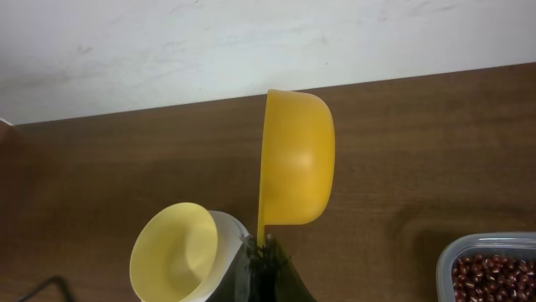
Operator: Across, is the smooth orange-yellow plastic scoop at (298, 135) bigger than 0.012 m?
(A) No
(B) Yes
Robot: B
